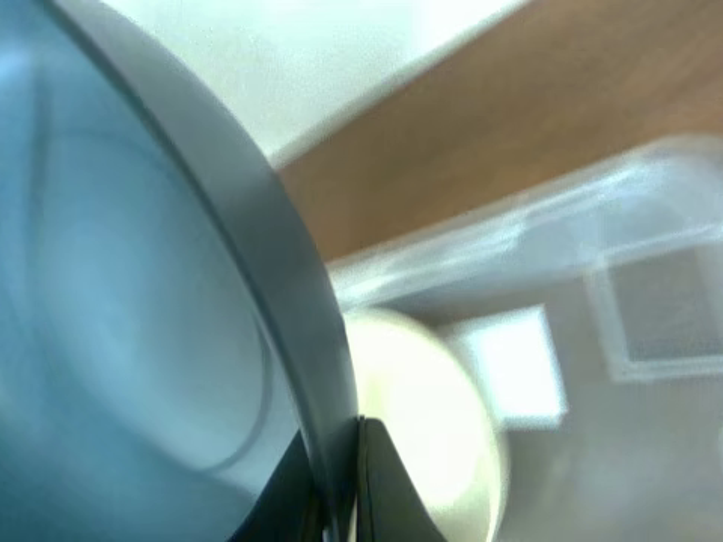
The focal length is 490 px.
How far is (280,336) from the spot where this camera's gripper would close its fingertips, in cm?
3.4

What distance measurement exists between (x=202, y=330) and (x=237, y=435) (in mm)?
34

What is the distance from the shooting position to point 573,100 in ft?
1.05

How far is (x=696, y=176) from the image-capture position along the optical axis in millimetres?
277

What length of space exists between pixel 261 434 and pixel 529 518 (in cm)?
28.2

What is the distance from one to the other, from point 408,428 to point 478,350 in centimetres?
8.4

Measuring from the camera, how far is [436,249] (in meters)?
0.40

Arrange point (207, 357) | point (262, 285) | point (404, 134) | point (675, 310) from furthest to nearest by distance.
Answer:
point (404, 134)
point (675, 310)
point (207, 357)
point (262, 285)

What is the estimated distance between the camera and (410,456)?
1.270 feet

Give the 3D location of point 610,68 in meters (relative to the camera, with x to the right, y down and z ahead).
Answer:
(0.151, -0.124, 0.306)

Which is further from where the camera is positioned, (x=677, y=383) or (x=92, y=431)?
(x=677, y=383)

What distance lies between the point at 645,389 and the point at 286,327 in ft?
0.94

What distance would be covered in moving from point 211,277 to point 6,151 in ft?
0.24

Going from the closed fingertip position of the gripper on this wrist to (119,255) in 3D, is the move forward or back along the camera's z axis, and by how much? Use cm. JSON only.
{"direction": "forward", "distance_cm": 4.0}

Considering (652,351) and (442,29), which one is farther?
(442,29)

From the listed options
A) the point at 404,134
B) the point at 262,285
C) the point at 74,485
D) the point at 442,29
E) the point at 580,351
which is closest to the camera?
the point at 262,285

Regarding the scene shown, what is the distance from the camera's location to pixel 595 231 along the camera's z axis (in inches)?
12.31

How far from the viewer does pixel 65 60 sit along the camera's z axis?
0.363ft

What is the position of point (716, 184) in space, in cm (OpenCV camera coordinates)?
(18.8, -4.6, 27.1)

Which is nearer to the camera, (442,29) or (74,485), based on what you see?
(74,485)

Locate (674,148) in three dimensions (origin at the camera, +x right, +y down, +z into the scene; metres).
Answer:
(0.174, -0.069, 0.284)

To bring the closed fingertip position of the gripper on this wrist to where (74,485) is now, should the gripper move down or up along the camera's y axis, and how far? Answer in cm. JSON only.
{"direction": "down", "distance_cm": 3.8}

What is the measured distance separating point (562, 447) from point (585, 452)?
14mm

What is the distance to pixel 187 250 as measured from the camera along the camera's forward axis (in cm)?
12.4

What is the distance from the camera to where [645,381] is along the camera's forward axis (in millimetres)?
295

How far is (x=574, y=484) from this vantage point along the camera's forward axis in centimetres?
32.3

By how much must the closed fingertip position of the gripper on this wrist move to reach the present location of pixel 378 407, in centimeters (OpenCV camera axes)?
(2.0, 7.8, 31.3)
